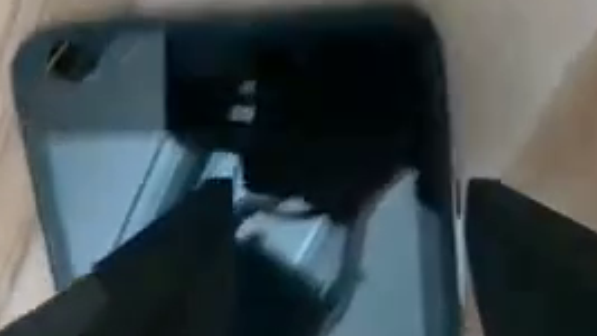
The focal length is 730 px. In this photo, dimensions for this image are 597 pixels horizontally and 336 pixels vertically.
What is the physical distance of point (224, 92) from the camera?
0.119 metres

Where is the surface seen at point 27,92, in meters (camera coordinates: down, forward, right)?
(-0.013, 0.125, -0.047)

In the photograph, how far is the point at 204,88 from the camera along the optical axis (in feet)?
0.390

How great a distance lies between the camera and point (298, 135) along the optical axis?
119 millimetres

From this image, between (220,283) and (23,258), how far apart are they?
7.6 cm

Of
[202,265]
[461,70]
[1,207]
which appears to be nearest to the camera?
[202,265]

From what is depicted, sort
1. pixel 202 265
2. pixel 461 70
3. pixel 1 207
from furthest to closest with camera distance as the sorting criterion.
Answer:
pixel 1 207
pixel 461 70
pixel 202 265

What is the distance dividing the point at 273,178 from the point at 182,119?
1.8cm

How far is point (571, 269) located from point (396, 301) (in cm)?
5.2

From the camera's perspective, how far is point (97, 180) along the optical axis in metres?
0.128

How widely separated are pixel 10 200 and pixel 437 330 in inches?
3.39

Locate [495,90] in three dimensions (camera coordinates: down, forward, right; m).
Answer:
(-0.012, 0.116, 0.032)

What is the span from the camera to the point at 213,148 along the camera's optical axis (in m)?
0.122

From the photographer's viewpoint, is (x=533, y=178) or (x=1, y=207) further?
(x=1, y=207)

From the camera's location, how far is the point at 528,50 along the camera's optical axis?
11.2 cm

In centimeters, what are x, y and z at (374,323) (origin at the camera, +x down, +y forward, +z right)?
(2.7, 13.0, 1.3)

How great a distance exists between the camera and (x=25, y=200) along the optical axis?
0.475 feet

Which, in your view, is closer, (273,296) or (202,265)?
(202,265)

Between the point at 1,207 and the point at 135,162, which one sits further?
the point at 1,207

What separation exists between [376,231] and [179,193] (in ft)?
0.112

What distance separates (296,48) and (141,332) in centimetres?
6.2

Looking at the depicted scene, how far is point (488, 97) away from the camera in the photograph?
117 millimetres

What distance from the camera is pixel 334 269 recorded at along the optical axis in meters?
0.127
